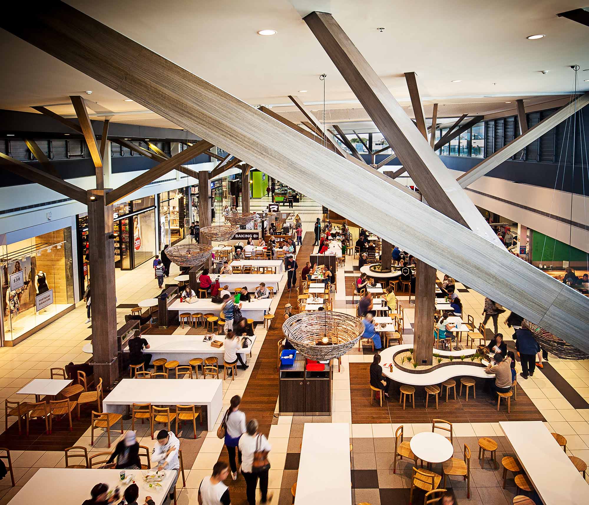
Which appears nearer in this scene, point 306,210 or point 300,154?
point 300,154

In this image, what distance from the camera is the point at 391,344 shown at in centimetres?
1150

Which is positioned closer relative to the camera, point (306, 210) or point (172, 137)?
point (172, 137)

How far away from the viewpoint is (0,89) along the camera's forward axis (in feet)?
18.9

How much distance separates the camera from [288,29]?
3.36m

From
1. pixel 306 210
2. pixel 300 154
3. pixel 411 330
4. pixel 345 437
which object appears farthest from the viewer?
pixel 306 210

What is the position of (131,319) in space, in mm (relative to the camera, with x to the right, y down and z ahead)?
(-3958, 1627, 11844)

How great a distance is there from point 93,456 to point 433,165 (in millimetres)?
5948

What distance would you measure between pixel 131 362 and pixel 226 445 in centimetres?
360

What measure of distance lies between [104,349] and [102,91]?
501 cm

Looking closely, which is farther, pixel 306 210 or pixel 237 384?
pixel 306 210

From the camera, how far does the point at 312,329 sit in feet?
21.6

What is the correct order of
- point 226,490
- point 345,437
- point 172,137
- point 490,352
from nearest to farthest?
point 226,490, point 345,437, point 490,352, point 172,137

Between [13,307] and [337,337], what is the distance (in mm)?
8766

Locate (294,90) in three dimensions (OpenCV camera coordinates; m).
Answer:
(-0.01, -2.33, 7.05)

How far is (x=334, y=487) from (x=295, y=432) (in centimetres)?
247

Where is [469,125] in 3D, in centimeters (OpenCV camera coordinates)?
(503, -366, 1405)

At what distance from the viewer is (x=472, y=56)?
4457 mm

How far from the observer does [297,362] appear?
8859mm

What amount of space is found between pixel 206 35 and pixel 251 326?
9.16 m

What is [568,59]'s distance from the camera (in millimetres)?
4707

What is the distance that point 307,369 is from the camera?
27.8 feet

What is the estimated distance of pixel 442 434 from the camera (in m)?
7.80
